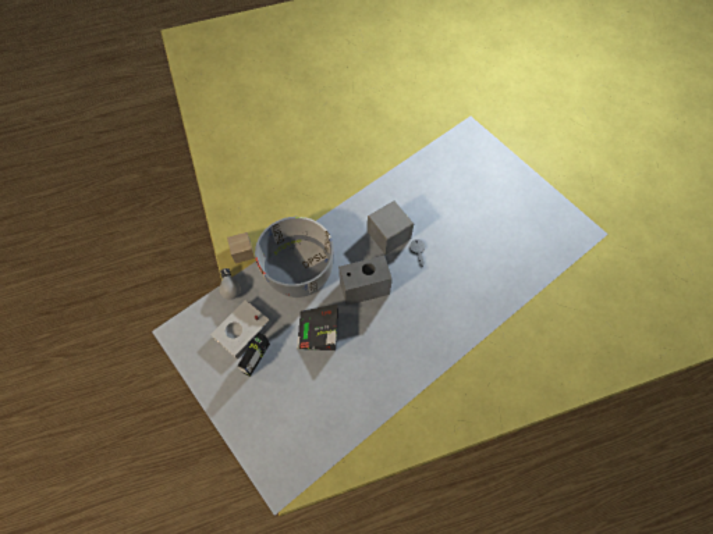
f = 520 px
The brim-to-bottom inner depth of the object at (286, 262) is 2 in.
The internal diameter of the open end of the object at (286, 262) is 4 in.
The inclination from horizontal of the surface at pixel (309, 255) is 0°.
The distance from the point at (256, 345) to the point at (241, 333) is 2 in.
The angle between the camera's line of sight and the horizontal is 64°.
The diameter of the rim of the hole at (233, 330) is 1 in.
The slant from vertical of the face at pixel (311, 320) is 58°.
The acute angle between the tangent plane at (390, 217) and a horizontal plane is 0°.
